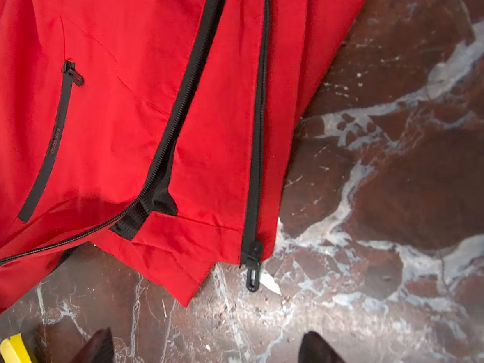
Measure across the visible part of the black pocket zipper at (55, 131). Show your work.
Physical span ~ 17.2 cm
Endpoints: (29, 219), (75, 69)
Span in the image = sqrt((75 - 29)**2 + (219 - 69)**2) = 157 px
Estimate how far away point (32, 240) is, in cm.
26.1
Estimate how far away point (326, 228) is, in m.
0.177
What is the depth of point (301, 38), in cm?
15.2
